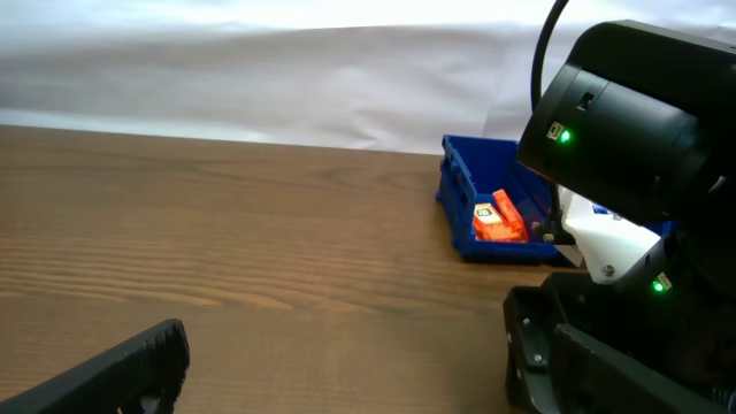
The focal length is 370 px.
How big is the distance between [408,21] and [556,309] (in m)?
0.452

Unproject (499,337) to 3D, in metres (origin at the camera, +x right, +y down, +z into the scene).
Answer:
(0.118, 0.109, 0.312)

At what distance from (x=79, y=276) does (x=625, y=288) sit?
41.6cm

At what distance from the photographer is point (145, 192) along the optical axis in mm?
464

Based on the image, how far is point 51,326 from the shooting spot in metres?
0.289

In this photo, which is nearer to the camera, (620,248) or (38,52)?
(620,248)

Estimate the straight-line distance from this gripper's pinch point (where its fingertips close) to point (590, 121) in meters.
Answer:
0.116

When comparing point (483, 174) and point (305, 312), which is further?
point (483, 174)

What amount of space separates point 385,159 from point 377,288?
29.6 centimetres

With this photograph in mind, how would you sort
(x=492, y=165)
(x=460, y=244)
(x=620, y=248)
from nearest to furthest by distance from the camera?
(x=620, y=248) < (x=460, y=244) < (x=492, y=165)

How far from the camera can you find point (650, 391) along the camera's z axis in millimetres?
63

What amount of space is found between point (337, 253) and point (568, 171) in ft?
0.897

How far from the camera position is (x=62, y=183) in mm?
468

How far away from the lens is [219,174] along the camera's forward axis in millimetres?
520

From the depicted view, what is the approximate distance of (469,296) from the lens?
1.153ft

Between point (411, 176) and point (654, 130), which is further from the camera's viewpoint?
point (411, 176)

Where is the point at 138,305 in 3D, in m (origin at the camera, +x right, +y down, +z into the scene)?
(-0.187, 0.082, 0.314)

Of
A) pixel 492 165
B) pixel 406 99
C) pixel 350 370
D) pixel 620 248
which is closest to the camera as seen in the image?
pixel 620 248

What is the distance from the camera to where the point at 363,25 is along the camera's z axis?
1.721 feet

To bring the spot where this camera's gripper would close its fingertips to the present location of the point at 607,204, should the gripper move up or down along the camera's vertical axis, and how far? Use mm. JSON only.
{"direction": "up", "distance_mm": 37}

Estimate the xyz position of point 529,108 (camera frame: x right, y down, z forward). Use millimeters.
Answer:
(265, -155, 580)

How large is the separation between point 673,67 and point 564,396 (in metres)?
0.115

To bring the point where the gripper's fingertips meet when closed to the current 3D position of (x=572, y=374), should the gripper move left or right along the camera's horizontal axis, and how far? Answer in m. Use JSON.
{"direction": "right", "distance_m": 0.046}

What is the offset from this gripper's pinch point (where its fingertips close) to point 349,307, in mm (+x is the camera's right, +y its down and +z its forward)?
(-10, 52, 233)

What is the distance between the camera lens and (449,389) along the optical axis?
0.883ft

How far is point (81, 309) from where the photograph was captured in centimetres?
30.4

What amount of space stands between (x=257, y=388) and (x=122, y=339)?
11.6 centimetres
